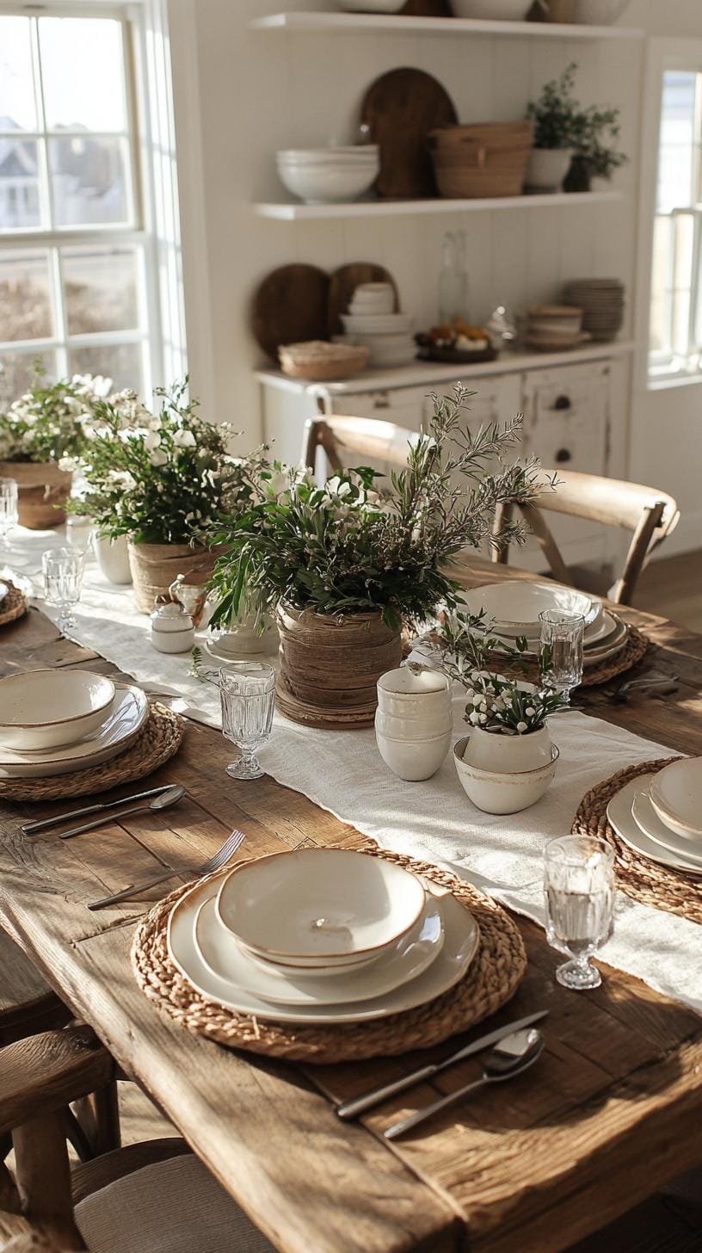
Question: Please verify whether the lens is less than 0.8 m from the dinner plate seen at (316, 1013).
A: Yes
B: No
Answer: B

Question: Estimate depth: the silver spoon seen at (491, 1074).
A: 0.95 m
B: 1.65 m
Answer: B

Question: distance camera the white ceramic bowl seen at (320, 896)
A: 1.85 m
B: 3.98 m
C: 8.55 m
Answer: A

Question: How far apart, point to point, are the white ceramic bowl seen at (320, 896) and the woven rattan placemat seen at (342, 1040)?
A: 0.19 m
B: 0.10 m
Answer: A

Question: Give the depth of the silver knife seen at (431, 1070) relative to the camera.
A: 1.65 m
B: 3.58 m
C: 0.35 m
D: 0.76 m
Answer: A

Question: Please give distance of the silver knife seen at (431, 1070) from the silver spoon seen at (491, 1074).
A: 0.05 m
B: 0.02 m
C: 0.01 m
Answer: A

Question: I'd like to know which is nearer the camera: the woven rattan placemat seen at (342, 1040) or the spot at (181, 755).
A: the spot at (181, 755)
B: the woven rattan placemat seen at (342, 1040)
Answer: B

